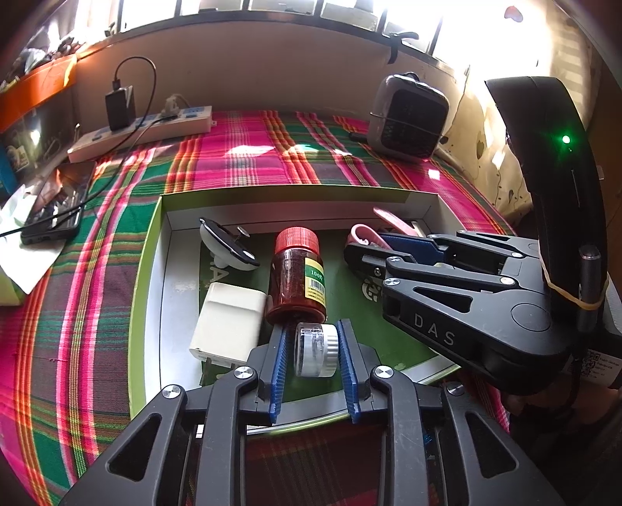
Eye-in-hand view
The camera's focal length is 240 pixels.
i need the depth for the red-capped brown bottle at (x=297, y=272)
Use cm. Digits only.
12.2
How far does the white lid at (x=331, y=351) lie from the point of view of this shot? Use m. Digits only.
0.103
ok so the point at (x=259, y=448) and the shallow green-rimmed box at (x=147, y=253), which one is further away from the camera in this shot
shallow green-rimmed box at (x=147, y=253)
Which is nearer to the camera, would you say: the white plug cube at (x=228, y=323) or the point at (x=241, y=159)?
white plug cube at (x=228, y=323)
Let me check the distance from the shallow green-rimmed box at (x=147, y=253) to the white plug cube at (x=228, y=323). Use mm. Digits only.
63
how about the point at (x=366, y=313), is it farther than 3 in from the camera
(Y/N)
Y.
